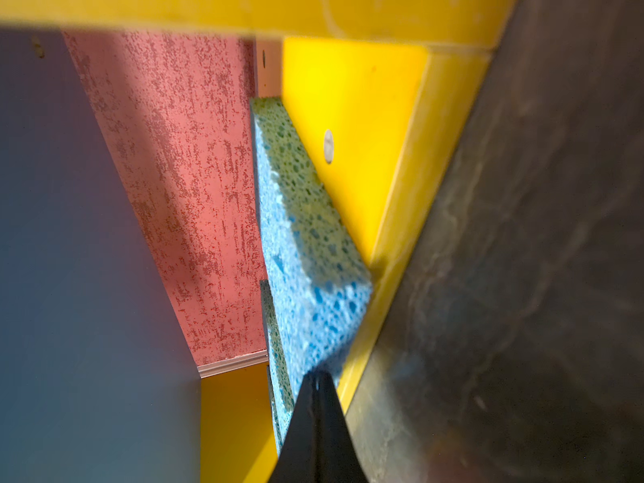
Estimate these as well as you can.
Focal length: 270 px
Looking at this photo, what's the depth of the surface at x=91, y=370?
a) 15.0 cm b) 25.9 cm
a)
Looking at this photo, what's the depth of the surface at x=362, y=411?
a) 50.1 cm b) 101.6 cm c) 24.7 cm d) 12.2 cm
d)
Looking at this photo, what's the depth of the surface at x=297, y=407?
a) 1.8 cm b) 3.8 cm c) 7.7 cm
c)
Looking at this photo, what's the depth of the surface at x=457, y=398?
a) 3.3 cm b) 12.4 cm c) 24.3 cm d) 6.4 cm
d)
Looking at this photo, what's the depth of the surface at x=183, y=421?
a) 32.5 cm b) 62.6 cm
a)
